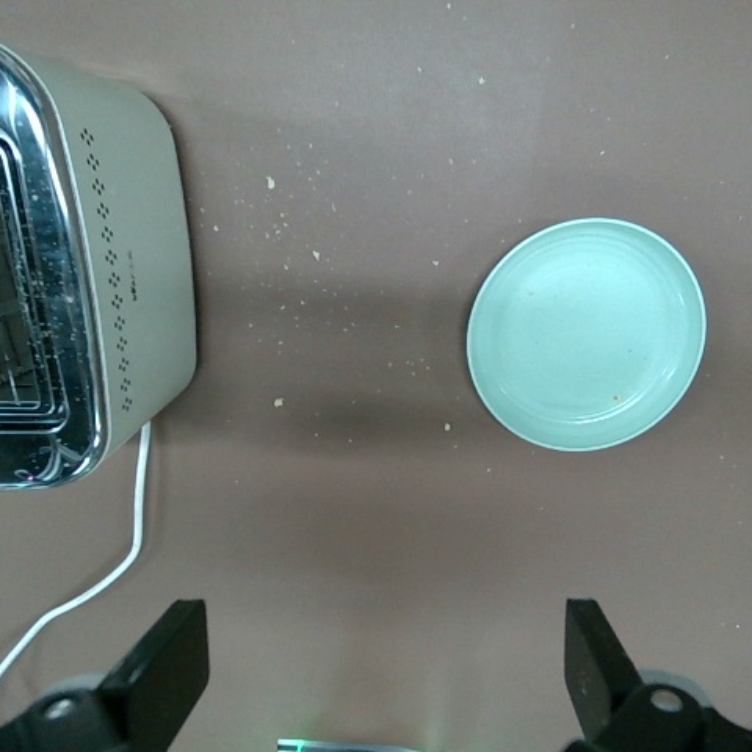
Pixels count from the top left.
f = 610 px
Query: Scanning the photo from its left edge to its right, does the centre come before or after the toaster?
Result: after
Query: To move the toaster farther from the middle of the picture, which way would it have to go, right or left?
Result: left
